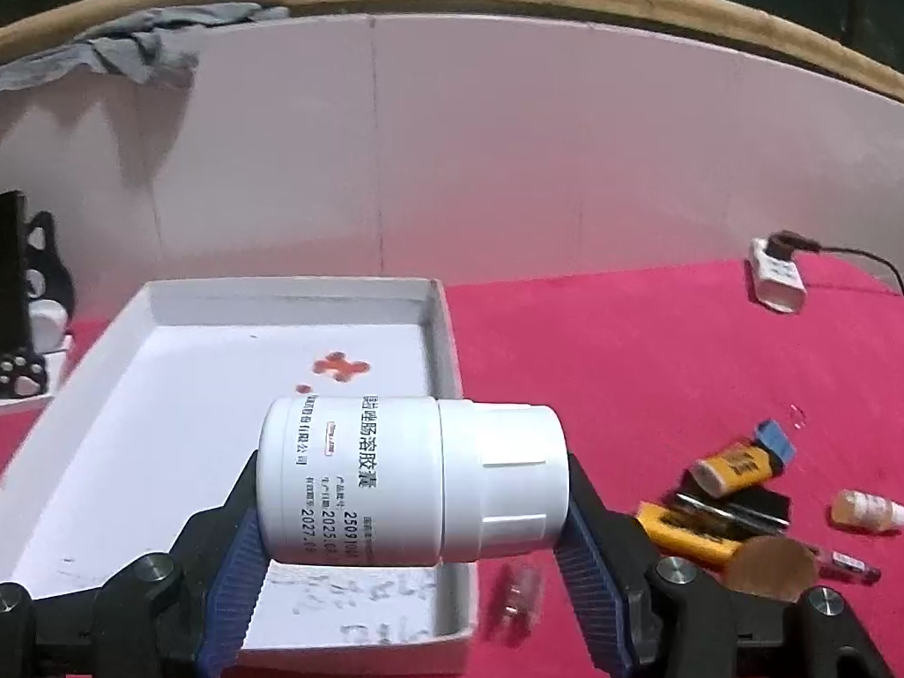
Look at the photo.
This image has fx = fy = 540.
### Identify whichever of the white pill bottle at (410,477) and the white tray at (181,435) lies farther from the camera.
the white tray

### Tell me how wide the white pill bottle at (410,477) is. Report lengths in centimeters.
3.3 cm

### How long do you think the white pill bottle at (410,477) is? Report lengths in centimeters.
5.8 cm

